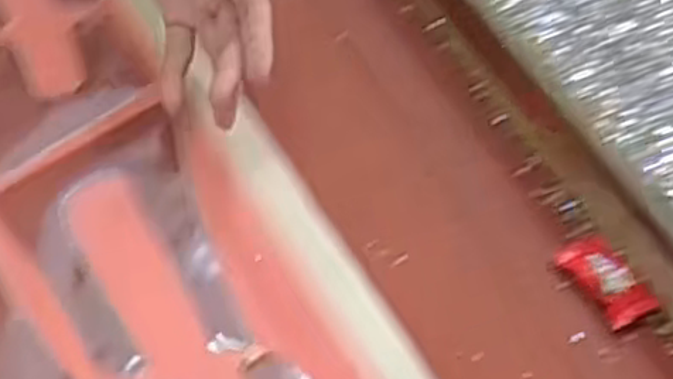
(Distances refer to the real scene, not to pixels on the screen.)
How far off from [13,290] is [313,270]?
14.3cm

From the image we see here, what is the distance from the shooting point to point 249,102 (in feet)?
1.805

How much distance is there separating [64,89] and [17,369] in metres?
0.175

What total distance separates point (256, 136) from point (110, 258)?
110 millimetres

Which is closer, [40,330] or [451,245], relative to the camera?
[40,330]

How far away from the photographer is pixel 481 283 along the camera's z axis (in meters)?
0.495

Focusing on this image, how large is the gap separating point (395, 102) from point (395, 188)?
6.6 cm

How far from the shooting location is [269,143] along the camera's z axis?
1.758ft

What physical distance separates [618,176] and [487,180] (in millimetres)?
70

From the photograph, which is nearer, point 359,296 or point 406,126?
point 359,296

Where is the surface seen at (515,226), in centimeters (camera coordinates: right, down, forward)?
(9.2, 1.9, 51.7)

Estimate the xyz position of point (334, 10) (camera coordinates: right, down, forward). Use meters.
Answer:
(-0.001, -0.110, 0.611)

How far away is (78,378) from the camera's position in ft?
1.419

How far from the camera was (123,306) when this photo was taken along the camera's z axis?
0.461 metres

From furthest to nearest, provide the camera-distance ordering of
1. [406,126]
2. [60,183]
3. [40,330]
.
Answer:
[406,126]
[60,183]
[40,330]

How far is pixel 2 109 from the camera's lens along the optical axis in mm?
530

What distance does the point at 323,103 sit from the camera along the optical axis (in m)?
0.560

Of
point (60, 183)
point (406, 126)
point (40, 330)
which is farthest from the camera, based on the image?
point (406, 126)

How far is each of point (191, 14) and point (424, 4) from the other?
0.148 meters

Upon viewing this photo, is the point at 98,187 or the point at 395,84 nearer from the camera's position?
the point at 98,187

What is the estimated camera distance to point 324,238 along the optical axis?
50.1cm

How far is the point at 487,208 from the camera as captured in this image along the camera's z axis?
522 millimetres

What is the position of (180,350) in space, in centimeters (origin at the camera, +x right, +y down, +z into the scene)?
(-7.1, 7.3, 44.9)
